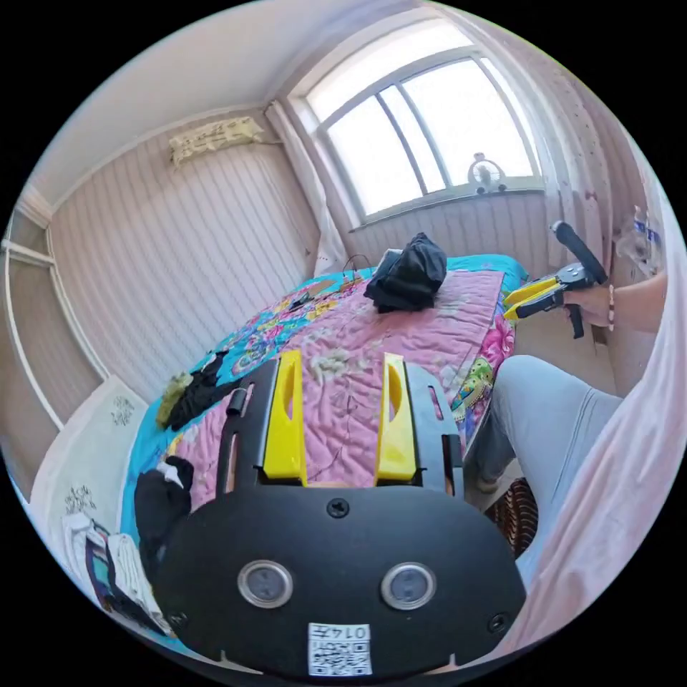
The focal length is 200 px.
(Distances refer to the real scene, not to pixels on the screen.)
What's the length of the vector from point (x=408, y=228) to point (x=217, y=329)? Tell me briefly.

Somewhere around 2.96 m.

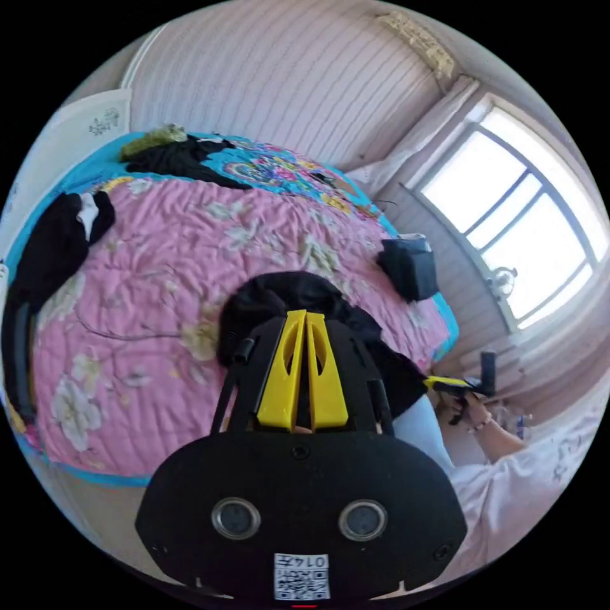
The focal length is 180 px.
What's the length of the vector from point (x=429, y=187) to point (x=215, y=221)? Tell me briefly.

Somewhere around 3.26 m.

